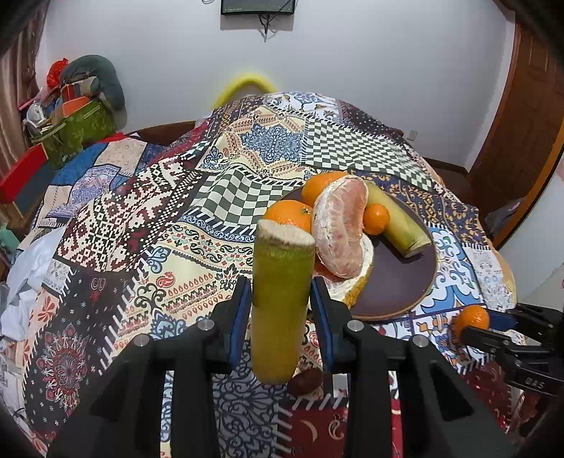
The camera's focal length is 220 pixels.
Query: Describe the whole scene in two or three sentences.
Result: A black two-fingered gripper holds a long yellow-green object upright above a table covered with a busy patchwork cloth. Behind it, a dark round plate holds several fruit-like items, and another gripper reaches toward a small orange item on the right. The background shows a pale wall, a wooden door and a cluttered area with bags on the left.
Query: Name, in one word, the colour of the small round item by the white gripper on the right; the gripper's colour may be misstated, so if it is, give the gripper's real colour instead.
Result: Black
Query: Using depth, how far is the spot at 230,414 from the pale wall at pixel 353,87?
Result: 156.8 cm
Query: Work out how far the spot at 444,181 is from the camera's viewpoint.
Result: 151.1 cm
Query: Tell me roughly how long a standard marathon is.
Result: A standard marathon is about 42.2 kilometres long.
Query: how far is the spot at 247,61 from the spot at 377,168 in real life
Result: 115.5 cm
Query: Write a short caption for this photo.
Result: Gripper holding a yellow-green item over a patchwork tablecloth
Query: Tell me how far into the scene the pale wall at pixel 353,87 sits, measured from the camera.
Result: 116.3 cm
